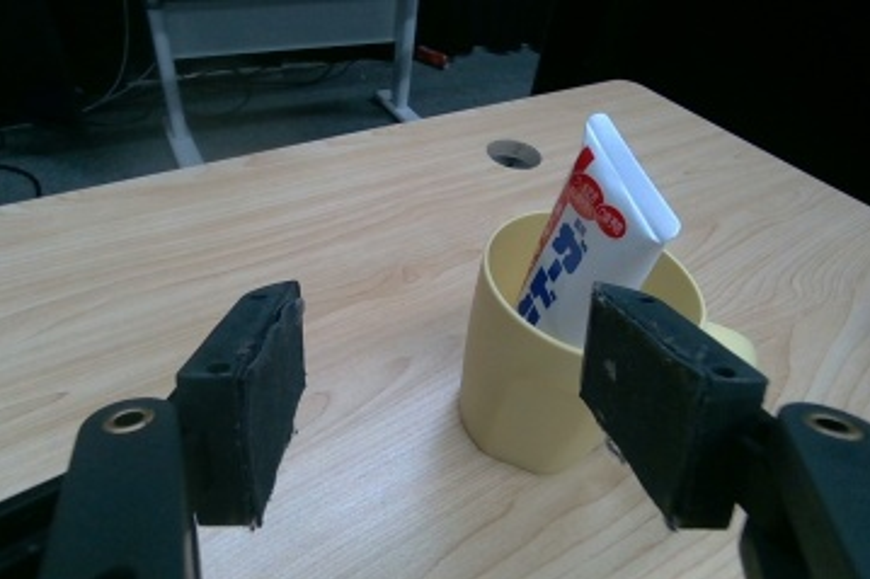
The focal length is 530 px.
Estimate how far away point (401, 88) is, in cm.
172.0
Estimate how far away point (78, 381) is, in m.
0.265
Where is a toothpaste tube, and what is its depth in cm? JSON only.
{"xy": [611, 228], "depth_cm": 15.3}
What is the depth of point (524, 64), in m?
2.237
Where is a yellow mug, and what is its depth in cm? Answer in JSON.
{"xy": [529, 422], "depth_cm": 22.3}
